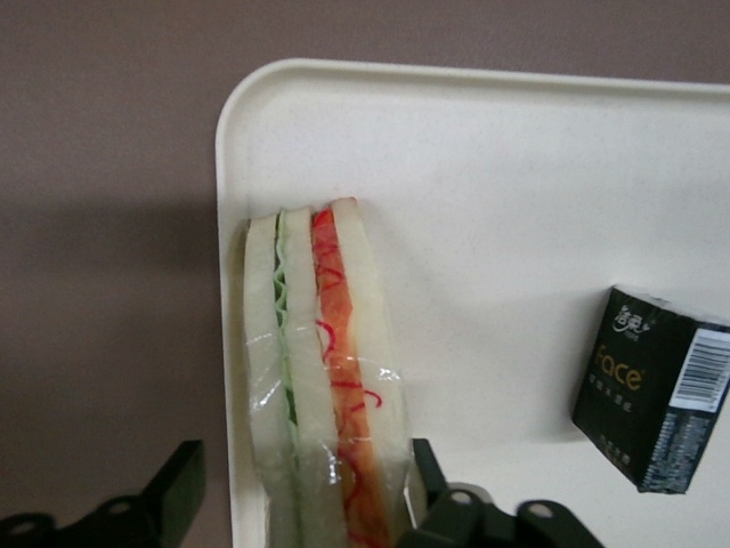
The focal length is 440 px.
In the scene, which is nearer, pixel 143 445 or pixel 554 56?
pixel 554 56

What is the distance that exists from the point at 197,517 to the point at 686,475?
0.226m

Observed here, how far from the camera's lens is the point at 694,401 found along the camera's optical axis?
6.68 inches

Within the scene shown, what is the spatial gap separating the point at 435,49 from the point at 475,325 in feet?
0.414

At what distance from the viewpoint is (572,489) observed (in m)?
0.242

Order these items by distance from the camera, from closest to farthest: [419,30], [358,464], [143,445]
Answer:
[358,464] < [419,30] < [143,445]

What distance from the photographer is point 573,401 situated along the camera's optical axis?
0.755ft

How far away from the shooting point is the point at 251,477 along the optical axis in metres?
0.221

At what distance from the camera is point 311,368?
131mm

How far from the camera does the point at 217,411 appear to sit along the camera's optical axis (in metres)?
0.216

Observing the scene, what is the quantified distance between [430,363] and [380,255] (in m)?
0.060

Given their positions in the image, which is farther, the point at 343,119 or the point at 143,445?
the point at 143,445

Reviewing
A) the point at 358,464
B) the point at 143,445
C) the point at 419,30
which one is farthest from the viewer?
the point at 143,445

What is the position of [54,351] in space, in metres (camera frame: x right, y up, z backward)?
(-0.145, -0.033, -0.203)

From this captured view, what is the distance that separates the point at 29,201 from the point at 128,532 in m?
0.158

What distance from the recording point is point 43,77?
179mm

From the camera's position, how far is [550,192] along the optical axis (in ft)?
0.674

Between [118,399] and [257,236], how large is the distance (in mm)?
115

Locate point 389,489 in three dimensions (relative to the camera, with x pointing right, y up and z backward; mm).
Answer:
(6, -59, -125)

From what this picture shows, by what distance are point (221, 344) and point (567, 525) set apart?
0.160 meters

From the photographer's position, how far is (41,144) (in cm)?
18.4

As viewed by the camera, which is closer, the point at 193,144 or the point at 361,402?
the point at 361,402

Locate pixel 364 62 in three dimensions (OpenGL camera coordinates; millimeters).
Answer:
(-2, 93, -188)
